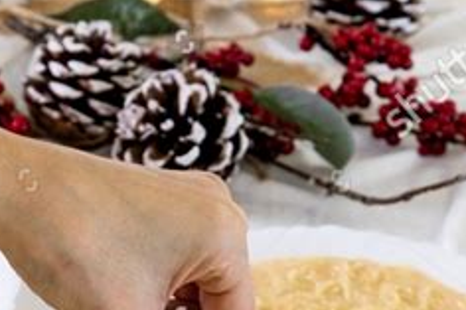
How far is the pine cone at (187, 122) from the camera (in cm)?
298.0
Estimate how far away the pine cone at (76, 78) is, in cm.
315.2
